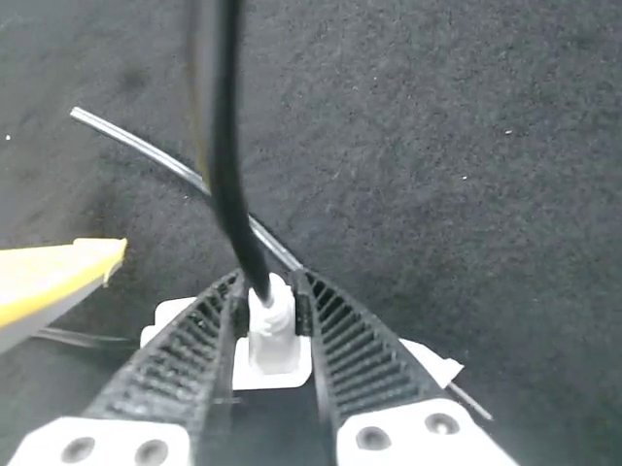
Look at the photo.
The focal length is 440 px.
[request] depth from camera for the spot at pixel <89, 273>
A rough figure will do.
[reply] About 12 centimetres from the camera.
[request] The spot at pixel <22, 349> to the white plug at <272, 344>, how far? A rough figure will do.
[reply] approx 12 centimetres
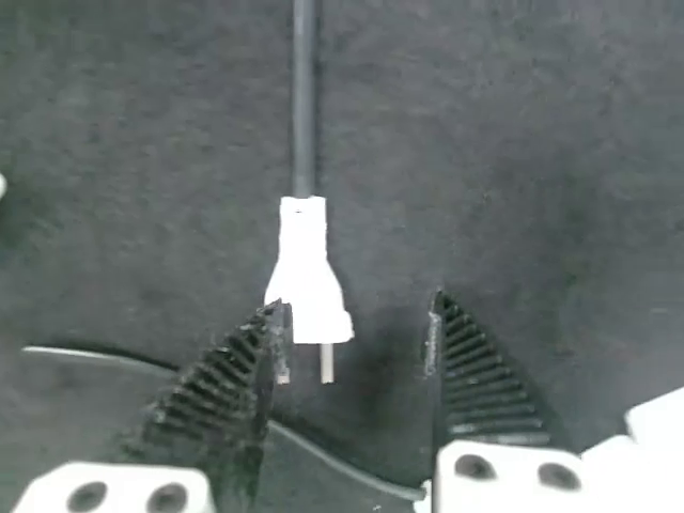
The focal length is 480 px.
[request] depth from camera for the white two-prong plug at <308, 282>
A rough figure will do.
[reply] About 14 centimetres from the camera.
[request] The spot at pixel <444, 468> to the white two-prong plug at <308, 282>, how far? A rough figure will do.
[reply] approx 7 centimetres
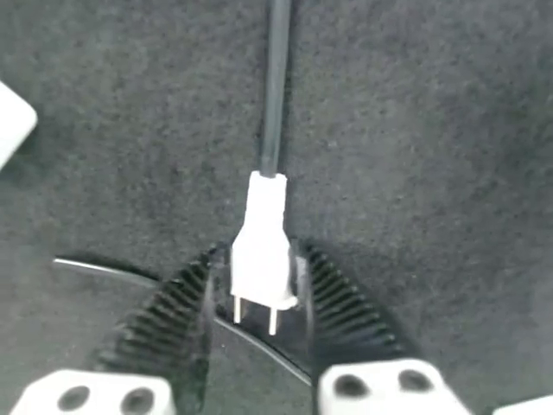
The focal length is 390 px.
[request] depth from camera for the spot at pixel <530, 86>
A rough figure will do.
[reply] About 10 centimetres from the camera.
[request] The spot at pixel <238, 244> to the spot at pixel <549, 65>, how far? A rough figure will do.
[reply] approx 9 centimetres
